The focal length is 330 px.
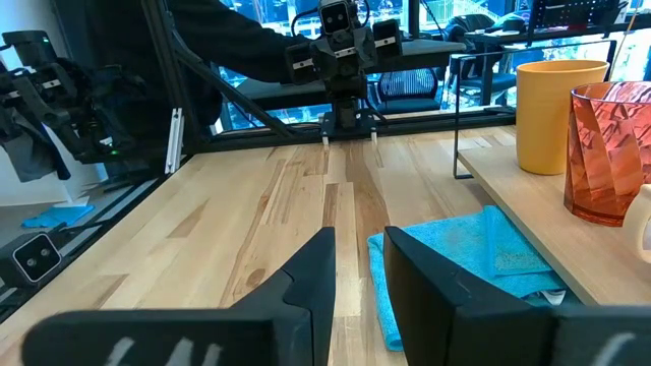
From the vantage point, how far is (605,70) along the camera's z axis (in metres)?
0.338

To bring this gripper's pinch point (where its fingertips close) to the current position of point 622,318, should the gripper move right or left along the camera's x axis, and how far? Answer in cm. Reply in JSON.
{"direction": "right", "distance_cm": 2.1}

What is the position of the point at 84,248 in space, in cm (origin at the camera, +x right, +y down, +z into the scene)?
(-33.6, 8.6, 44.1)

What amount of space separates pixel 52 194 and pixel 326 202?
333.0cm

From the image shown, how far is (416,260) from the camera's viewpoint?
0.260 feet

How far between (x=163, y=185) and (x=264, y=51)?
0.372 meters

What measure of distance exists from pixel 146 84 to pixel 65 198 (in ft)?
9.087

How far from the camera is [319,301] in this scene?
65mm

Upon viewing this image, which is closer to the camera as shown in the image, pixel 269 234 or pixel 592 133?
pixel 592 133

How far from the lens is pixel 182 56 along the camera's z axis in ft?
2.264

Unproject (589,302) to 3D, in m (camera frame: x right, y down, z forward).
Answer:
(0.184, 0.085, 0.234)

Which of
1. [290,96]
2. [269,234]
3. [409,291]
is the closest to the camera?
[409,291]

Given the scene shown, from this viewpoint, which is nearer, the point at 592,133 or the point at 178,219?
the point at 592,133

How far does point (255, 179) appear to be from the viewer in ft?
1.983

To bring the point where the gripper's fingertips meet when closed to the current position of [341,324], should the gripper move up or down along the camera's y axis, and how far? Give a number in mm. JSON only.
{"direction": "down", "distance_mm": 102}

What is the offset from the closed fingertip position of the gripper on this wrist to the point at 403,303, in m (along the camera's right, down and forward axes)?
(0.008, 0.012, -0.024)

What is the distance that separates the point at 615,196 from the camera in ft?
0.964

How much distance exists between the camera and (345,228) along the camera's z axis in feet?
1.394

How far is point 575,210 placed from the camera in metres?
0.323

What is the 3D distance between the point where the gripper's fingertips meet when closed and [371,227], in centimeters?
31.7

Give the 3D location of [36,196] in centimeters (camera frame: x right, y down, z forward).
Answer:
(-255.8, 10.3, 279.8)

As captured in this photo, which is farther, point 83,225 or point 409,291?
point 83,225

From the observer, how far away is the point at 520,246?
0.316m

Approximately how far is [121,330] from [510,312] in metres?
0.047

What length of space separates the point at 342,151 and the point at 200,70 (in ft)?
1.162

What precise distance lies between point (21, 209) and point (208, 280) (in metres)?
3.509

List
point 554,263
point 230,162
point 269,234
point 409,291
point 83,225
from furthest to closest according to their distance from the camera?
point 230,162 → point 83,225 → point 269,234 → point 554,263 → point 409,291
